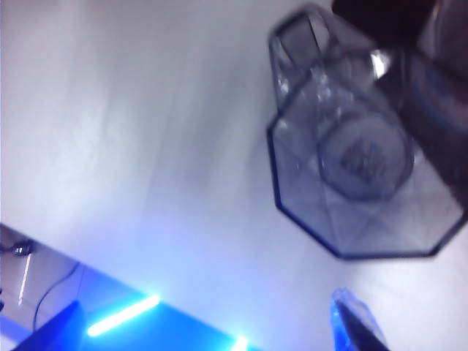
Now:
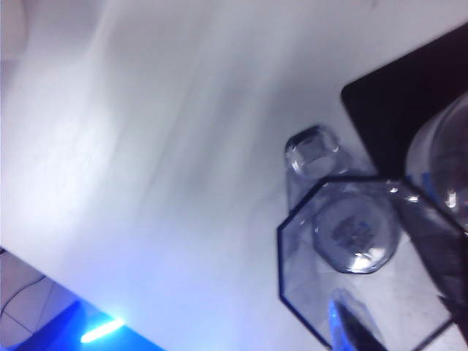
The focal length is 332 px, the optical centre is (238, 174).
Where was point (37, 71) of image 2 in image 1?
[21, 41]
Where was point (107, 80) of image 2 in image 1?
[90, 37]
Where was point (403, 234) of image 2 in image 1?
[418, 150]
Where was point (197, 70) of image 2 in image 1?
[178, 10]
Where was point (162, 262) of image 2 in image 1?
[168, 218]
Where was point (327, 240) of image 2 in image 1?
[336, 170]
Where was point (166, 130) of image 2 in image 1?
[155, 80]
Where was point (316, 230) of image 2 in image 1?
[323, 163]
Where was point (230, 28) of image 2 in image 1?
out of view
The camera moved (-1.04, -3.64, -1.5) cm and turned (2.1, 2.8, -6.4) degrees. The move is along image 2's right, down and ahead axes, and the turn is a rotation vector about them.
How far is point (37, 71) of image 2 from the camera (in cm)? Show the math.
Same point in image 1: (21, 41)
Lens distortion: small
With the camera's turn undone = (21, 41) rotated by (-2.1, -2.8, 6.4) degrees = (17, 26)
Shift in y = 26 - 71 = -45 px
Pixels from centre = 26 - 174 = -148 px
Depth = (focal length · move down - pixels from centre · move ahead) / shift = (332 · (-3.64) - (-148) · (-1.5)) / (-45) = (-1208.48 - 222) / (-45) = -1430.48 / (-45) = 31.8 cm
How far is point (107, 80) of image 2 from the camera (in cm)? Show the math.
Same point in image 1: (90, 37)
Lens distortion: small
With the camera's turn undone = (90, 37) rotated by (-2.1, -2.8, 6.4) degrees = (88, 32)
Shift in y = 32 - 80 = -48 px
Pixels from centre = 32 - 174 = -142 px
Depth = (focal length · move down - pixels from centre · move ahead) / shift = (332 · (-3.64) - (-142) · (-1.5)) / (-48) = (-1208.48 - 213) / (-48) = -1421.48 / (-48) = 29.6 cm
